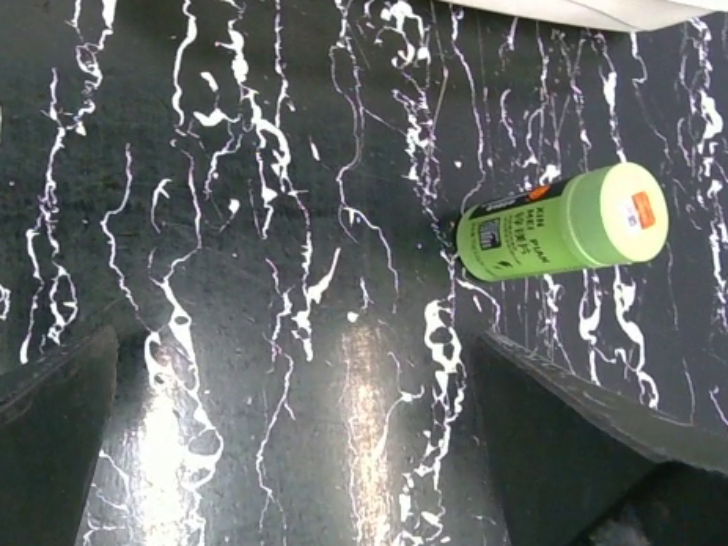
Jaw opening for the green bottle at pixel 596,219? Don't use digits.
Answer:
Five centimetres.
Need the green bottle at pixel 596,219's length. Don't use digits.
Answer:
Eleven centimetres.
